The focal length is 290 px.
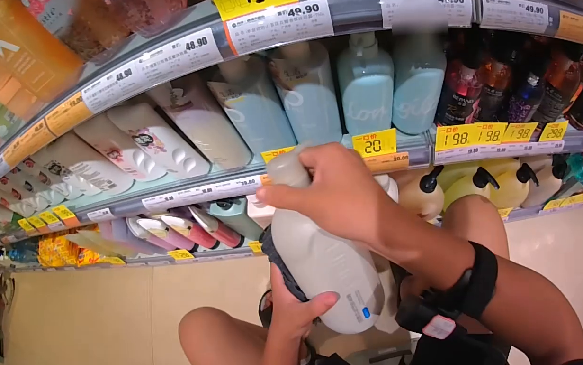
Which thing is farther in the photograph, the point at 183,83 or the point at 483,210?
the point at 483,210

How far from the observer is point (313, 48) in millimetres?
336

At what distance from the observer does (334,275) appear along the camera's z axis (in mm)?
271

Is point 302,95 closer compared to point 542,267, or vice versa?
point 302,95

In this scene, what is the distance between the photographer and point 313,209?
0.23m

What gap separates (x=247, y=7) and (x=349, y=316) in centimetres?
33.0

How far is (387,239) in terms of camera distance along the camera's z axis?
20.0 cm

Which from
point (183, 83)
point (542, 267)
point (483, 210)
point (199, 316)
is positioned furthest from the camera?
point (542, 267)

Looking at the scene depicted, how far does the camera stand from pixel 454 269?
18.9 cm

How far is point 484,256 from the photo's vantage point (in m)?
0.19

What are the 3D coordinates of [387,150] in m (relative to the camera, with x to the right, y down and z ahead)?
(0.156, -0.055, 0.460)

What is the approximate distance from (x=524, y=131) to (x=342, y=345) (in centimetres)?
75.3

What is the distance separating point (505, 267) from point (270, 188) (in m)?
0.21

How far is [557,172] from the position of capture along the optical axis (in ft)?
1.55

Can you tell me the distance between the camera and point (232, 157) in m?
0.48

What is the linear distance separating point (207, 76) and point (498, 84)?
43.9 centimetres

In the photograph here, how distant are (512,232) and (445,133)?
732 millimetres

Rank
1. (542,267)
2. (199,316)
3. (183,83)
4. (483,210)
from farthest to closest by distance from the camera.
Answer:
(542,267)
(199,316)
(483,210)
(183,83)

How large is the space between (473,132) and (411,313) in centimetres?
34.4

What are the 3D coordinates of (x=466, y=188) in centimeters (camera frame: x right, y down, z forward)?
(39.3, 0.4, 57.5)

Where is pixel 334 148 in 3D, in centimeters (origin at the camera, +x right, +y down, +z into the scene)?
(3.6, -2.9, 24.4)

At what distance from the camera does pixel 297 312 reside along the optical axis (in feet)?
0.95
